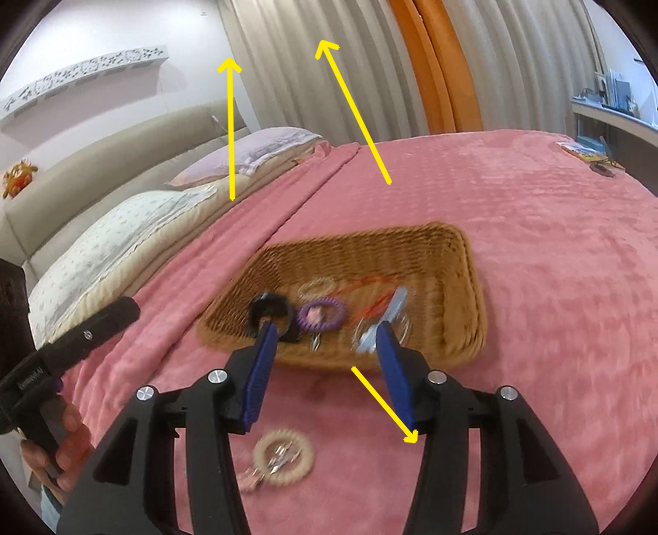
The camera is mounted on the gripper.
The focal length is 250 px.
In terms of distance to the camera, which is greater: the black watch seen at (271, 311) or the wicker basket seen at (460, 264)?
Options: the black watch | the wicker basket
the black watch
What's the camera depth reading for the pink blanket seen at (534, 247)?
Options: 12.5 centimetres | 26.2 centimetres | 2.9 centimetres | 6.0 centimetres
26.2 centimetres
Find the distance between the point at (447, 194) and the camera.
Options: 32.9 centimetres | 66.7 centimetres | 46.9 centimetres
46.9 centimetres
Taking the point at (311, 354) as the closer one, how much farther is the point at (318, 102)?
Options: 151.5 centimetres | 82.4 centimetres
151.5 centimetres
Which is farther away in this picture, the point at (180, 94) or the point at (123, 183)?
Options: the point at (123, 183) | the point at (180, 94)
the point at (180, 94)
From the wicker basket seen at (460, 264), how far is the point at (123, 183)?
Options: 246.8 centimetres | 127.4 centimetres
127.4 centimetres
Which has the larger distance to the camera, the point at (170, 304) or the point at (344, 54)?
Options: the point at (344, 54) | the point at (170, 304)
the point at (344, 54)
